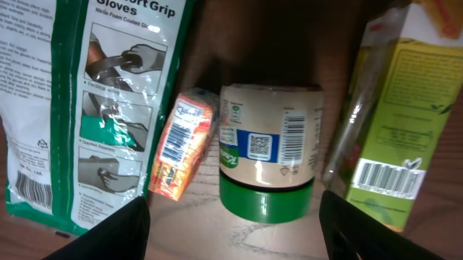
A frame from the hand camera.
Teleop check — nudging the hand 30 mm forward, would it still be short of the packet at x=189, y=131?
Yes.
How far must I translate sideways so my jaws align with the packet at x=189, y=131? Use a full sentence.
The lateral shift required before the jaws line up with the packet at x=189, y=131 is 2.7 cm left.
